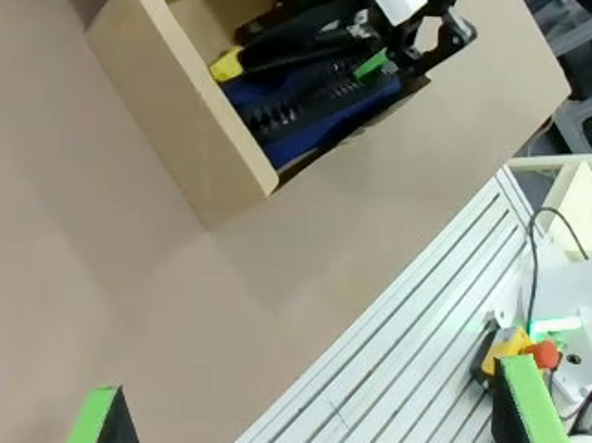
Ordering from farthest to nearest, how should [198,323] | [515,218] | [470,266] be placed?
[515,218]
[470,266]
[198,323]

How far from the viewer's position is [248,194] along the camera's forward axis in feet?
1.526

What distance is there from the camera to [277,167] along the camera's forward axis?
484 millimetres

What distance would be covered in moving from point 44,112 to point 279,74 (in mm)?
176

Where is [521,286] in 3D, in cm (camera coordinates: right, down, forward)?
(33.9, 9.9, 96.2)

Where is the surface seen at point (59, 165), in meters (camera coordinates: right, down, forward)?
(-0.167, -0.039, 0.450)

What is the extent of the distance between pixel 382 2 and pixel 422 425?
1.829 ft

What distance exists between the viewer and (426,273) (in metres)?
0.848

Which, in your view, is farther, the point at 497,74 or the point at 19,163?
the point at 497,74

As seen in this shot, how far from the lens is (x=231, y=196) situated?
0.477m

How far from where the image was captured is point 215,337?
49.2 cm

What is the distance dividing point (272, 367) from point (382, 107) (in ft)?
0.781

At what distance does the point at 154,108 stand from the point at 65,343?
18.1 centimetres

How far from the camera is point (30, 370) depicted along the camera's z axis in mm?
400

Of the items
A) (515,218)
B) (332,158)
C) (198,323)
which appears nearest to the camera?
(198,323)

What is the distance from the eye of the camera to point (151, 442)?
43.8 cm

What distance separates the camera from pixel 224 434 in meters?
0.473

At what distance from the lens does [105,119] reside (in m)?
0.483

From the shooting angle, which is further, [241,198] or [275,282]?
[275,282]

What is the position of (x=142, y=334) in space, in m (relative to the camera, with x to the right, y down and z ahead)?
(-0.108, 0.080, 0.456)

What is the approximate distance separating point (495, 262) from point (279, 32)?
59.1cm

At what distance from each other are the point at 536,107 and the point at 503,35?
4.35 inches
